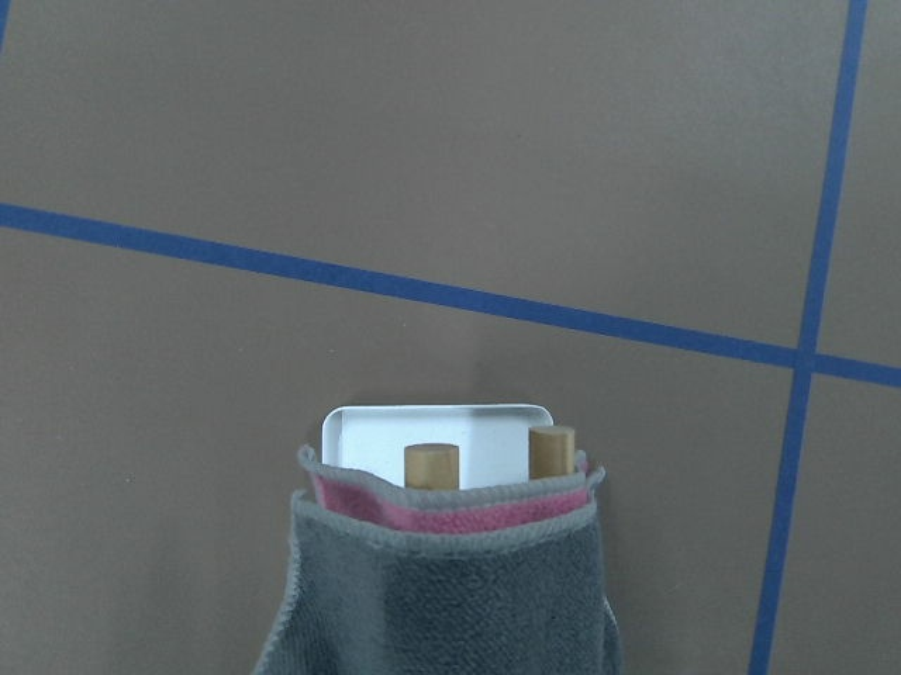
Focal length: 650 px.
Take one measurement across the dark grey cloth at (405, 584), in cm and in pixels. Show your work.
Real size ~ 10.0 cm
Edge pixels: (287, 584), (603, 584)
Size in pixels = 603 - 287 = 316 px
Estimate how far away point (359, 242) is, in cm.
30.1
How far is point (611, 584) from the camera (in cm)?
31.6
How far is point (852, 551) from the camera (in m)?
0.331
